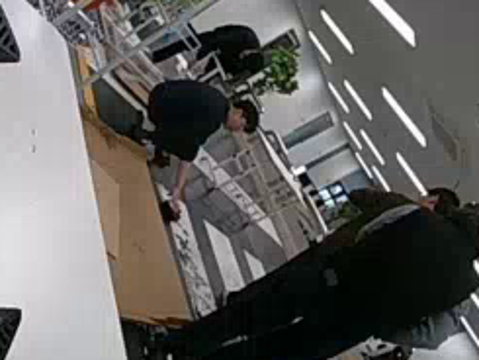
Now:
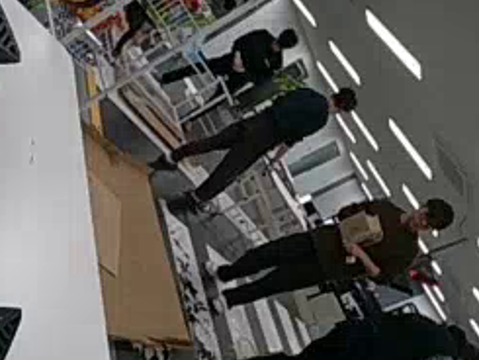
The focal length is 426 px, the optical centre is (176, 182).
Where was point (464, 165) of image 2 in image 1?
[458, 131]
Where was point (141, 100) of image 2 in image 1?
[134, 78]
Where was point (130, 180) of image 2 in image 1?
[127, 163]
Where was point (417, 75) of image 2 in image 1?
[411, 42]
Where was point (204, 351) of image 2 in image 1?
hidden
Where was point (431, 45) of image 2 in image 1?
[424, 11]
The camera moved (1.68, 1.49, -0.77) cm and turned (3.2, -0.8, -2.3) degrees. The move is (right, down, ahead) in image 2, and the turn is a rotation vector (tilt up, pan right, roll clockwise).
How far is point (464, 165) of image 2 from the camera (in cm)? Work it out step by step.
In image 1: (458, 131)
Lens distortion: small
Corrected for the turn = (458, 131) rotated by (-3.2, 0.8, 2.3) degrees = (467, 166)
Shift in x = 467 − 464 = 3 px, too small to triangulate
Depth by eye ≈ 499.1 cm
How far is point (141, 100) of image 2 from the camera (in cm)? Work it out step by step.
In image 1: (134, 78)
Lens distortion: small
Corrected for the turn = (134, 78) rotated by (-3.2, 0.8, 2.3) degrees = (144, 102)
Shift in x = 144 − 141 = 3 px, too small to triangulate
Depth by eye ≈ 400.4 cm
